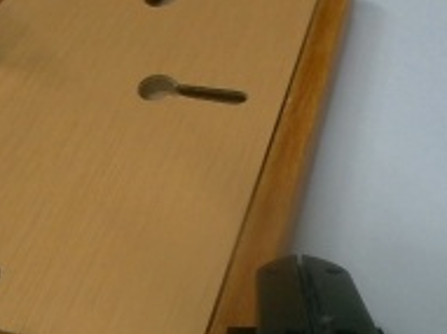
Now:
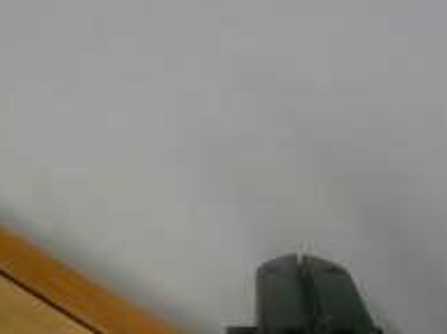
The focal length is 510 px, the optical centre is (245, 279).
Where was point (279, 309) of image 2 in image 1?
on the gripper
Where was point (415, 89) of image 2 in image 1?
out of view
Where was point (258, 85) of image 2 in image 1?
out of view
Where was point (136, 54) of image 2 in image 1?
out of view
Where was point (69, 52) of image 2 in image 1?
out of view
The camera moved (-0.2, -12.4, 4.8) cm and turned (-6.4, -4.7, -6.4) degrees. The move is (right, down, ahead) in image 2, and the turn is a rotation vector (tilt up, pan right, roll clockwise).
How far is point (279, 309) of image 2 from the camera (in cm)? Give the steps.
Match in image 1: it moves with the camera, so can't triangulate
Estimated depth ≈ 8.8 cm
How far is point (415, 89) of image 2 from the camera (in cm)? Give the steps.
Match in image 1: out of view, so can't triangulate
Estimated depth ≈ 15.9 cm
